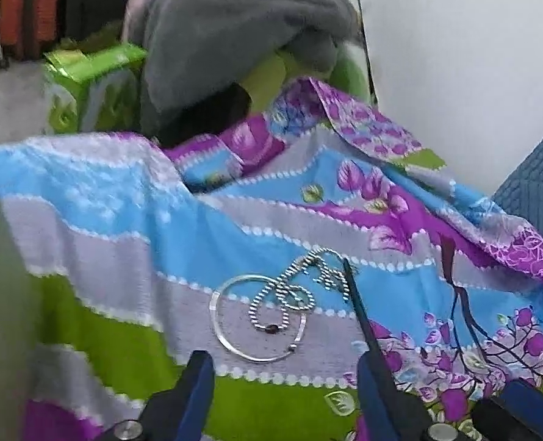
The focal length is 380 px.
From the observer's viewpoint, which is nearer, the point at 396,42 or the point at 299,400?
the point at 299,400

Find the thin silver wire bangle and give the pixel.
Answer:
(257, 320)

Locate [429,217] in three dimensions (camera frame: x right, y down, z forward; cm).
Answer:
(16.0, -0.6, 35.8)

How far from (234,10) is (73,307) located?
45.3cm

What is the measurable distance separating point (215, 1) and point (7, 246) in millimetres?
490

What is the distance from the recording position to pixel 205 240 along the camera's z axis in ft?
0.862

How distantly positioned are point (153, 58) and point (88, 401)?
1.869 ft

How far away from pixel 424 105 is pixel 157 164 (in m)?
0.492

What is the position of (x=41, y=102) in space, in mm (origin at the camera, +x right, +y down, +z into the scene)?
(-759, -411, 1031)

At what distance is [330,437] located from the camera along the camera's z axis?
0.641 feet

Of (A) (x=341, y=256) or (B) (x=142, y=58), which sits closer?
(A) (x=341, y=256)

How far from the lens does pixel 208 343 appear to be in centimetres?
21.7

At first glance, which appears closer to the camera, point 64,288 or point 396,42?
point 64,288

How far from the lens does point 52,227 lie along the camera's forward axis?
225 mm

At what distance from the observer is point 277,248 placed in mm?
286

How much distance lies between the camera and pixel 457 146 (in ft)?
1.774

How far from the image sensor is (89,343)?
0.607 ft

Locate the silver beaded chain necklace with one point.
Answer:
[290,293]

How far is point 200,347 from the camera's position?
0.213 m
